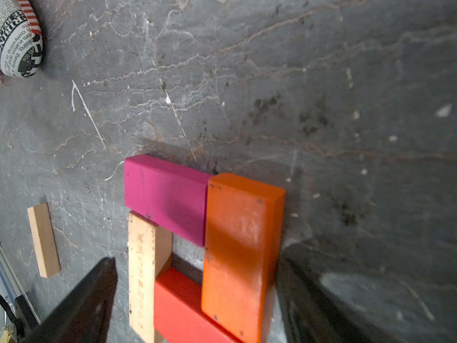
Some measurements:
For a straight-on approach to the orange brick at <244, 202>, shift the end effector one inch to the right and one inch up.
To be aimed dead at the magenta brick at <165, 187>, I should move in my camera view up.
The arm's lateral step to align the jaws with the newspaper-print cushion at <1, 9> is seven inches to the left.
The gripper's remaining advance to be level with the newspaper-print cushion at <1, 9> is seven inches.
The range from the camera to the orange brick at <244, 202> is three inches.
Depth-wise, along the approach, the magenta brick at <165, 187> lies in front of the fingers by one inch.
